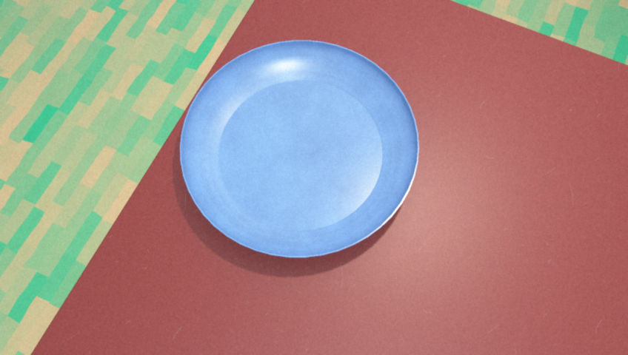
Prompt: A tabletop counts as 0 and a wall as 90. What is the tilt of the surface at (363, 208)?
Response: Approximately 23°

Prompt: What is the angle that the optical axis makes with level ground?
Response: Approximately 69°

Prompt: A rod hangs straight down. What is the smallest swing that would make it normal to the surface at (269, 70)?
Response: Approximately 28°

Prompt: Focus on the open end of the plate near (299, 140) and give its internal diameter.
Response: Approximately 22.2 centimetres

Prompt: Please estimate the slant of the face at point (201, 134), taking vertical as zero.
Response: Approximately 58°

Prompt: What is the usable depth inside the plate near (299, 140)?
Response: Approximately 2.5 centimetres

